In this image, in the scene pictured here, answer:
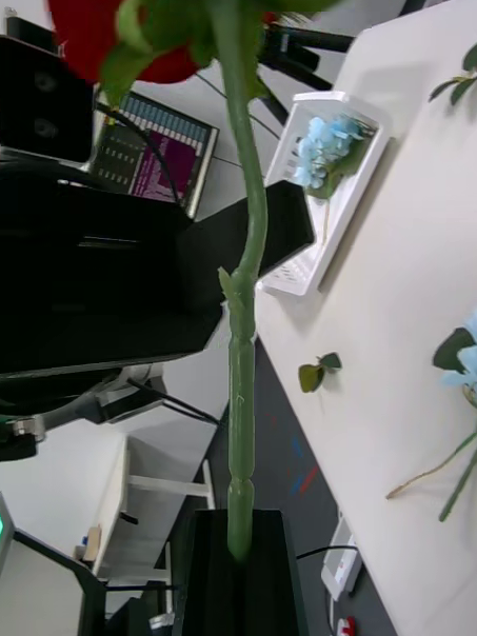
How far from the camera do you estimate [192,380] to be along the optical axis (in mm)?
3020

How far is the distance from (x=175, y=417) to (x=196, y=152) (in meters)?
1.924

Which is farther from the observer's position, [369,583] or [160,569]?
[160,569]

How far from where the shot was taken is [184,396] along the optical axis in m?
3.077

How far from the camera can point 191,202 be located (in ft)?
7.276

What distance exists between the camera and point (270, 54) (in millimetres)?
1089

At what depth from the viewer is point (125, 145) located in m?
2.117

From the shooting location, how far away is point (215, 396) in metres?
3.147

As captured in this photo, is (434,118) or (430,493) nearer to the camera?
(430,493)

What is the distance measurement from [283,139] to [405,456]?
698mm

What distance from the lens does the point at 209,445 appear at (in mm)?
3381

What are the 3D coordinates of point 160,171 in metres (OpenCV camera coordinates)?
(-0.412, -0.777, 2.172)

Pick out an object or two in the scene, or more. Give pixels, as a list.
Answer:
- stem [242, 326]
- red bloom [95, 30]

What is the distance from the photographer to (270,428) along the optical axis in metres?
2.502

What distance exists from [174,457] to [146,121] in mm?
2492

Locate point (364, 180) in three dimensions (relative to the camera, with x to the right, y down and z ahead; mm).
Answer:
(218, -237, 714)

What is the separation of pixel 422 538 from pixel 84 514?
140.58 inches
